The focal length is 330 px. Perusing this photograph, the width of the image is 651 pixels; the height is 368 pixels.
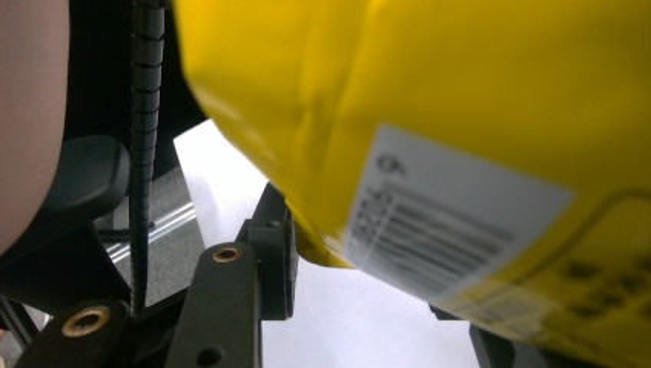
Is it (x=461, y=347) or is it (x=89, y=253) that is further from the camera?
(x=89, y=253)

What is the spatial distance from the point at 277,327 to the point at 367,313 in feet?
0.198

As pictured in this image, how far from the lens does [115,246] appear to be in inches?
48.12

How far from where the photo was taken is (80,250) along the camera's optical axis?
244mm

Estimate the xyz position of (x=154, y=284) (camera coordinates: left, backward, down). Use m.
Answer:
(0.554, -1.078, 0.328)

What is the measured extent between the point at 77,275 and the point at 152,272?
96.7cm

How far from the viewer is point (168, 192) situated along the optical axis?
133.0cm

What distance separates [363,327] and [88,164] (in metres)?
0.221

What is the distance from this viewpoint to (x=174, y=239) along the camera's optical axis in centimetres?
117.7

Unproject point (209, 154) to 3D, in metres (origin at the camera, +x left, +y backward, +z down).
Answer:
(0.120, -0.347, -0.031)

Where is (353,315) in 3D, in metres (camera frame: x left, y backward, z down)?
(-0.018, -0.208, 0.082)

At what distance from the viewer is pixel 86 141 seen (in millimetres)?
262

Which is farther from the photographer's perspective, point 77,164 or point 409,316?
point 77,164

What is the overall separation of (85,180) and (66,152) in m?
0.051

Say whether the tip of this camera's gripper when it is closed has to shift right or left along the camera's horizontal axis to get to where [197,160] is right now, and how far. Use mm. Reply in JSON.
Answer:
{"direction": "left", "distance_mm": 142}

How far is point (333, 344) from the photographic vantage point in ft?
0.659

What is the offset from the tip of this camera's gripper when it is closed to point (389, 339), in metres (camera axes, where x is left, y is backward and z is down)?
(-0.029, -0.082, 0.085)

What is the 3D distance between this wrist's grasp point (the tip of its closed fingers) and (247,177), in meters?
0.214

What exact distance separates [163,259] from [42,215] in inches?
40.44

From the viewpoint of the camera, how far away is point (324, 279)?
22.8cm

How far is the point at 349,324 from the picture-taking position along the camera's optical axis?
8.11 inches

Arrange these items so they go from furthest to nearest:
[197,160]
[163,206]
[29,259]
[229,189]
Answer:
[163,206] > [197,160] > [229,189] > [29,259]

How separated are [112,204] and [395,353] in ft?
0.665

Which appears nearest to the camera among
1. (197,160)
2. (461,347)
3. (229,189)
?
(461,347)

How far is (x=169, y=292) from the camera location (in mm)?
1050

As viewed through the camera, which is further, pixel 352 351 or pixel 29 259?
pixel 29 259
